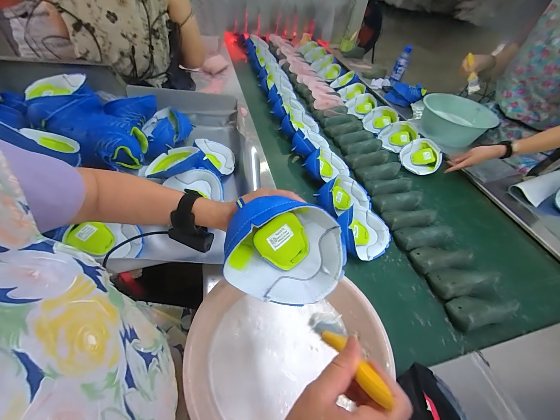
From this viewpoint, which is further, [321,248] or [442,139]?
[442,139]

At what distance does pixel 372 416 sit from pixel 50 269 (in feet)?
0.94

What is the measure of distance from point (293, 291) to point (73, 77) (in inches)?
34.80

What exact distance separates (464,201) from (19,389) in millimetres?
1153

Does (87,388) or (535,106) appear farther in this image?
(535,106)

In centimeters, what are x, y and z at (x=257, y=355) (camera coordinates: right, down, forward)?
(-3.9, 25.3, 42.6)

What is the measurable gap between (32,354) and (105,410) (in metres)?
0.07

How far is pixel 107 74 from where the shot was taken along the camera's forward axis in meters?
0.80

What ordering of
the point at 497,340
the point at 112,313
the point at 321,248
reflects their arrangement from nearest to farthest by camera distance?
1. the point at 112,313
2. the point at 321,248
3. the point at 497,340

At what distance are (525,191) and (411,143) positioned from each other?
45.5cm

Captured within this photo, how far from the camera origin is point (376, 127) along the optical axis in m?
1.20

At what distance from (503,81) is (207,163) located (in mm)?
1221

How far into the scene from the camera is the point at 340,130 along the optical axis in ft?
3.53

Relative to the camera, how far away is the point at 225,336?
436mm

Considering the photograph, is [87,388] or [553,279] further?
[553,279]

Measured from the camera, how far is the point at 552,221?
87.5 centimetres

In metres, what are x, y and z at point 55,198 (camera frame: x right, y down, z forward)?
(-0.249, -0.013, 0.271)

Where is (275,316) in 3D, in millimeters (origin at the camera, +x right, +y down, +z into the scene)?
(-9, 206, 474)

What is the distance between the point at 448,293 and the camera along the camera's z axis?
60.8 cm

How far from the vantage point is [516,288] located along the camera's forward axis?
689 mm

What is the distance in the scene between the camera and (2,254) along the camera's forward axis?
185 mm

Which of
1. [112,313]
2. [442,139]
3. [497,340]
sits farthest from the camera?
[442,139]

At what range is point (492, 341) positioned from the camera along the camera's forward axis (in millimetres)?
568
